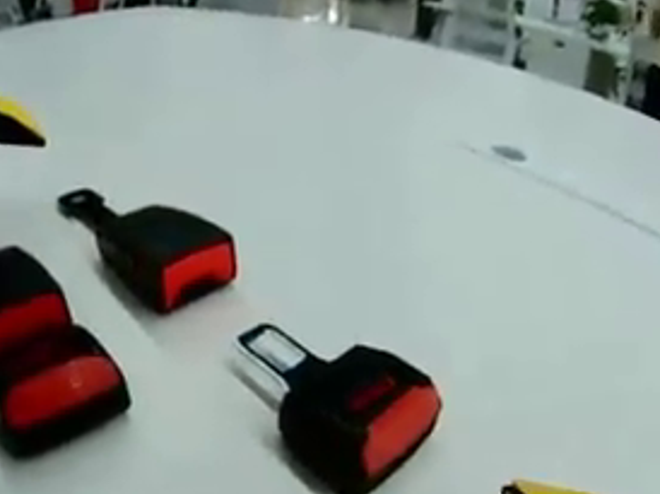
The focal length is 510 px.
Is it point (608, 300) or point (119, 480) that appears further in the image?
point (608, 300)

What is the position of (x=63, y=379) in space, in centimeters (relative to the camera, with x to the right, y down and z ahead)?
(-9.4, 4.9, 16.1)

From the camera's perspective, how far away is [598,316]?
286mm

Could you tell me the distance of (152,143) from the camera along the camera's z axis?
17.37 inches

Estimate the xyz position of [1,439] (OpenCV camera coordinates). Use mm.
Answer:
(-125, 79, 161)

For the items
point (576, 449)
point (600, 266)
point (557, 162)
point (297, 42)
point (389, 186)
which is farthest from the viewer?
point (297, 42)

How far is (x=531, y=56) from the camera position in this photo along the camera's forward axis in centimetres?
300.5

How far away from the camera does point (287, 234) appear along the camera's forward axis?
32.3 cm

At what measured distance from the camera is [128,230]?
0.25 meters

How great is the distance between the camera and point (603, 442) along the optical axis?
20.4 centimetres

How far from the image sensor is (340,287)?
0.28 m

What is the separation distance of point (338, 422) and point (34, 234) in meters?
0.24

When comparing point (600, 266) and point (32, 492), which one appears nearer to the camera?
point (32, 492)

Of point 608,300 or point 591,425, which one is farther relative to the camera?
point 608,300

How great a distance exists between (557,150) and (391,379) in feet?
1.56

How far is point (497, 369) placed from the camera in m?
0.24

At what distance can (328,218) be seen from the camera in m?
0.35

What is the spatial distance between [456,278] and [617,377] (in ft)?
0.38

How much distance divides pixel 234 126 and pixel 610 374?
1.323 ft

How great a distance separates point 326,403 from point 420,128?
1.389 ft

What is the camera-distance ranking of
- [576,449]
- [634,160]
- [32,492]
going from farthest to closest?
[634,160] → [576,449] → [32,492]

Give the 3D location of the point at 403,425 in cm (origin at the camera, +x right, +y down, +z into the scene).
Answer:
(2.8, 6.3, 17.4)
